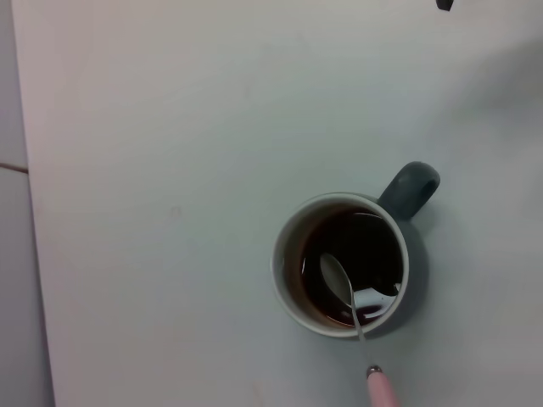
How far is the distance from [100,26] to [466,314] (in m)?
0.387

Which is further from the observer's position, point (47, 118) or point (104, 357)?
point (47, 118)

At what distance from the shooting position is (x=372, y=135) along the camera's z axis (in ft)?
1.230

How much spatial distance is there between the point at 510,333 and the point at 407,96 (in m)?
0.172

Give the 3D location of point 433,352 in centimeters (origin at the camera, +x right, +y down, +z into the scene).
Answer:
(11.0, 9.7, 34.3)

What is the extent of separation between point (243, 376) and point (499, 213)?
8.38 inches

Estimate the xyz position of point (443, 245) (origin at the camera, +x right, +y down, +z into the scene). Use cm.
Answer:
(11.9, 2.7, 34.9)

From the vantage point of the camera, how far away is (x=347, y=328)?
29.0 cm

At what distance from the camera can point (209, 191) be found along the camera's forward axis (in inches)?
16.28

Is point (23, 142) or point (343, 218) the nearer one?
point (343, 218)

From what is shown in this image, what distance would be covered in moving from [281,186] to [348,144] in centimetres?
5.9

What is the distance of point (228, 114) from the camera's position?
0.417 metres

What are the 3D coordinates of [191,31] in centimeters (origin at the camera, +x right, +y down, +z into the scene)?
(-6.3, -14.7, 43.8)

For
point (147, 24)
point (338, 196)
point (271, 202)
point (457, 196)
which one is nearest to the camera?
point (338, 196)

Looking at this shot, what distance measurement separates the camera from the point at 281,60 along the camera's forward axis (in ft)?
1.335

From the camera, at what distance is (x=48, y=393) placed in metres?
0.440

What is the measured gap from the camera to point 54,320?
0.447m

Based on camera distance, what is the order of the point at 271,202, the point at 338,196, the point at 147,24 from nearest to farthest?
the point at 338,196
the point at 271,202
the point at 147,24

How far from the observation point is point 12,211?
45.0cm

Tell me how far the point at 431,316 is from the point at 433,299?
0.037ft

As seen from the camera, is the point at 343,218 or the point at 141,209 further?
the point at 141,209

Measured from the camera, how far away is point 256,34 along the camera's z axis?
417 mm

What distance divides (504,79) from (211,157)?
0.719 ft
